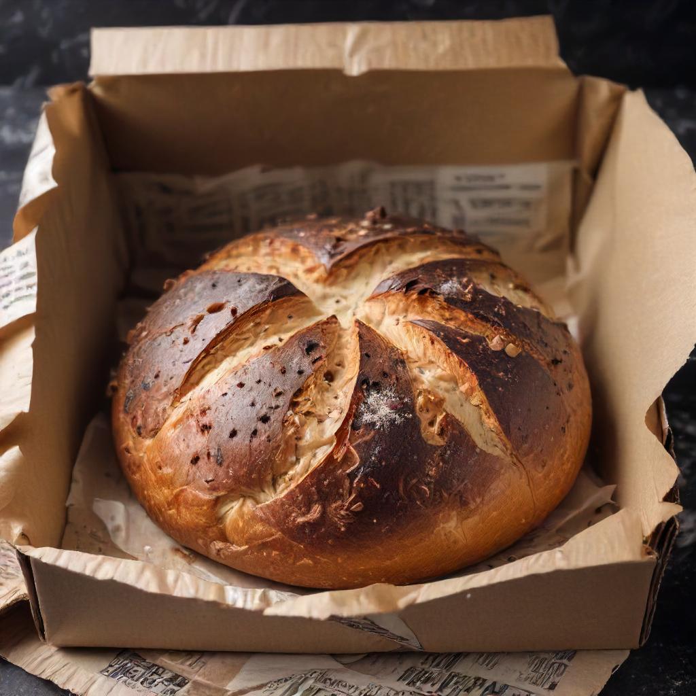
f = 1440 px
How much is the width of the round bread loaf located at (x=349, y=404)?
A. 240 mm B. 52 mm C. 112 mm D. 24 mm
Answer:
A
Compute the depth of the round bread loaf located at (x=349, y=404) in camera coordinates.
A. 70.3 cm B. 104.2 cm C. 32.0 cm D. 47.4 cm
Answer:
A
